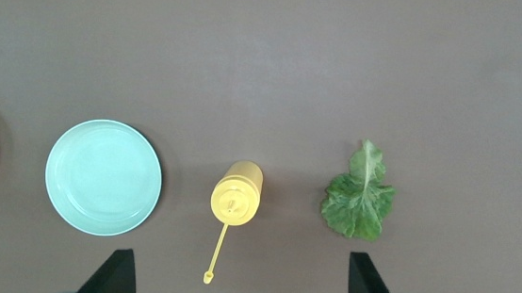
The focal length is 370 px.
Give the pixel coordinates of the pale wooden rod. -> I can't spot any pale wooden rod.
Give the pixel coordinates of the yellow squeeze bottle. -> (236, 193)
